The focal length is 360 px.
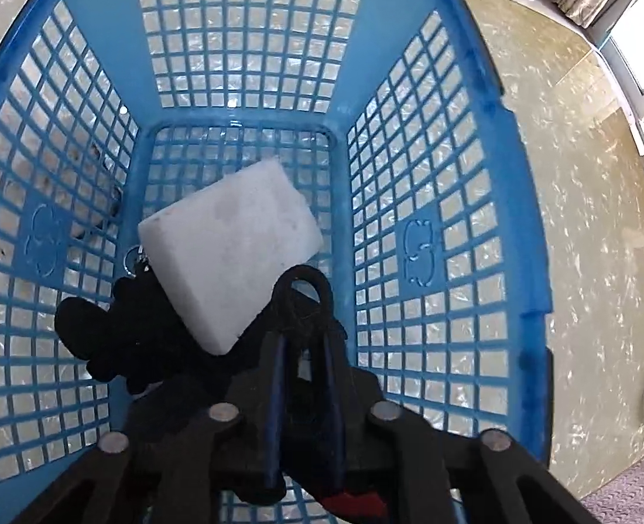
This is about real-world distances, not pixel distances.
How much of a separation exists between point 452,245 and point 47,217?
0.526 feet

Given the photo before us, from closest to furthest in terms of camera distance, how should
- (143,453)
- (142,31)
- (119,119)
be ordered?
(143,453) → (142,31) → (119,119)

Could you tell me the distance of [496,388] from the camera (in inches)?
3.72

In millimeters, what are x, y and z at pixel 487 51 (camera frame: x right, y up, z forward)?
(64, 79, 109)

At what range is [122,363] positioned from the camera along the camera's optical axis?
0.130 metres

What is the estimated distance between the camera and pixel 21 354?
0.317 feet

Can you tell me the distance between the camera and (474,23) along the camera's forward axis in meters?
0.112

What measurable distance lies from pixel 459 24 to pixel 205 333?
0.157 metres

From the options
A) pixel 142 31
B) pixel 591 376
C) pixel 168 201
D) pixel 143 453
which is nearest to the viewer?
pixel 143 453

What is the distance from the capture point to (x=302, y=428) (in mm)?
132

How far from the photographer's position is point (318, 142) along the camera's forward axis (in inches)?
9.10

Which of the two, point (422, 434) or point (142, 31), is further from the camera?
point (142, 31)

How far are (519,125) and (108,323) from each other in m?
0.346

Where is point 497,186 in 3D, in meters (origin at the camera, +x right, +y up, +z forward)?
(0.055, 0.023, 0.101)

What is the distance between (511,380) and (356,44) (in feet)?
0.566

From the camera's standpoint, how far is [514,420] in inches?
3.37

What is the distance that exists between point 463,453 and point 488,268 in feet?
0.188

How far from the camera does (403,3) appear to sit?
0.134m

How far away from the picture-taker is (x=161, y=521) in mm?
46

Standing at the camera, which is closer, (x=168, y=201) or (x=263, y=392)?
(x=263, y=392)

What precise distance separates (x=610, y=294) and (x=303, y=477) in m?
0.322

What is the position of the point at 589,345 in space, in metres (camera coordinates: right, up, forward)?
(0.236, -0.075, 0.245)
